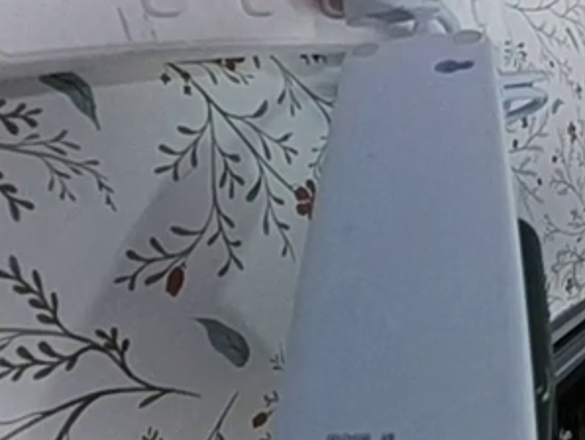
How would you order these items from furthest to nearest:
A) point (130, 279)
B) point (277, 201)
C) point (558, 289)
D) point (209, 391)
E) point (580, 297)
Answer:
point (580, 297) > point (558, 289) > point (277, 201) > point (209, 391) > point (130, 279)

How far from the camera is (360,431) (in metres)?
0.10

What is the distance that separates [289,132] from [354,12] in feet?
0.21

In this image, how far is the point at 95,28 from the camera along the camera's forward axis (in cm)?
18.3

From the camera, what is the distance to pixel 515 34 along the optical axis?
1.465 ft

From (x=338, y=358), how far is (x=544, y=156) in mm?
419

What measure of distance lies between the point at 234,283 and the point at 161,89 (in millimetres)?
79

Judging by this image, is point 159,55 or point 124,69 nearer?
point 159,55

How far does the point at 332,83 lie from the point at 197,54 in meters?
0.10

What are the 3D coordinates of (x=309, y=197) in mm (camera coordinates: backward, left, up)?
(-290, -7, 10)

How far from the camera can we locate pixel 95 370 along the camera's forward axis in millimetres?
212

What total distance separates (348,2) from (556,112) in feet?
1.07

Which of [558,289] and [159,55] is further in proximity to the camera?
[558,289]

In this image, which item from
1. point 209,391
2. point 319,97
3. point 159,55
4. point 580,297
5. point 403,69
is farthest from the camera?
point 580,297

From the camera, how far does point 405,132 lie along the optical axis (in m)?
0.14

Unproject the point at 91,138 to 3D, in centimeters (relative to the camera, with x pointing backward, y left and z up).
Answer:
(-21.5, 6.7, 2.7)

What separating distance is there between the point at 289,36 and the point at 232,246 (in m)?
0.08

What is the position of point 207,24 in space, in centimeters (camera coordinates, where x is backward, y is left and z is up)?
(-21.2, 2.9, 6.3)

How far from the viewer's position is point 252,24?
22.7cm

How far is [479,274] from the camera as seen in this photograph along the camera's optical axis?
0.370 ft

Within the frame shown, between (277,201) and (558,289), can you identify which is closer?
(277,201)

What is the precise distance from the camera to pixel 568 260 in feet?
1.66

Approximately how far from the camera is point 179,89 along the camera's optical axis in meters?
0.24
